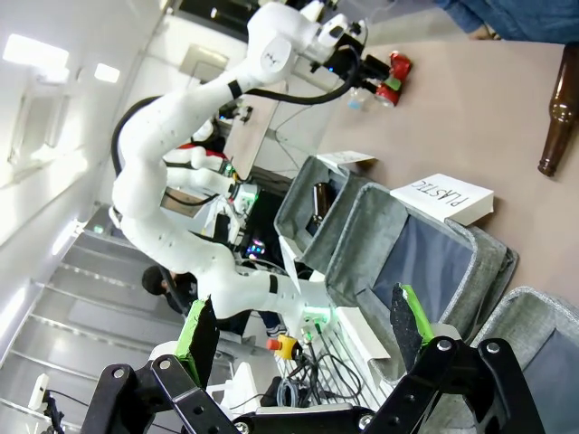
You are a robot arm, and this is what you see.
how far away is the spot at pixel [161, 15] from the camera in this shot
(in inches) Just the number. 182.0
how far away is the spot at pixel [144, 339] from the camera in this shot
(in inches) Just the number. 150.2
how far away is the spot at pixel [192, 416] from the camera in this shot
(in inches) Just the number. 3.0
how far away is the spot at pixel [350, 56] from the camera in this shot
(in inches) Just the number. 24.7
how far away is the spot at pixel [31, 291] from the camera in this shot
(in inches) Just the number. 129.2
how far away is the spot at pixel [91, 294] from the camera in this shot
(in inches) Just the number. 152.7
